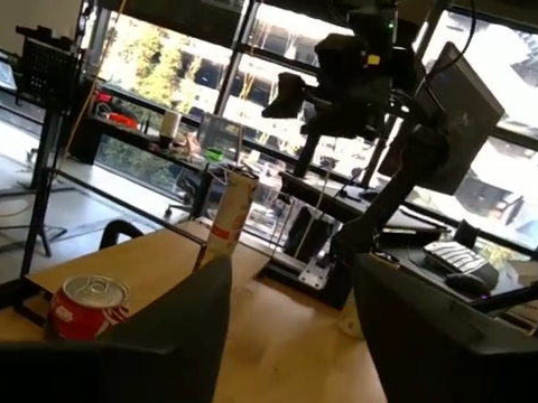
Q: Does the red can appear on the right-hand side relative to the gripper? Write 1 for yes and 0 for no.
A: 0
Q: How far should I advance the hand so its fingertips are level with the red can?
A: 14.9 cm.
